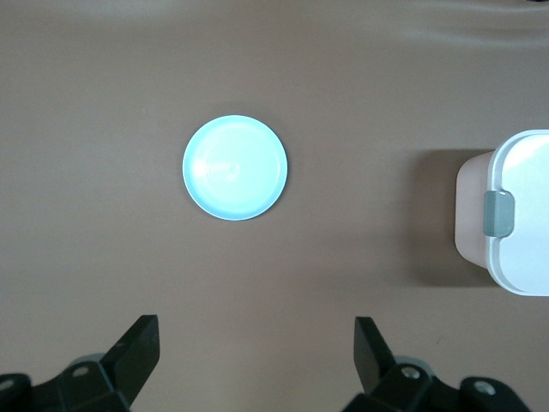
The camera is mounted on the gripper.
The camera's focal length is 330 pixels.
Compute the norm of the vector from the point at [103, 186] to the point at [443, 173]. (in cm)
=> The distance is about 62.9 cm.
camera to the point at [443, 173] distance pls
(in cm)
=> It's about 61.7 cm away.
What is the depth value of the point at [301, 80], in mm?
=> Roughly 602 mm.
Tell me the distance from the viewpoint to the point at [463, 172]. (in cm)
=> Around 58.1 cm.
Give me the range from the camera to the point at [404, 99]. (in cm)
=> About 60.8 cm.
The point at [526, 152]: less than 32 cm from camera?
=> No.
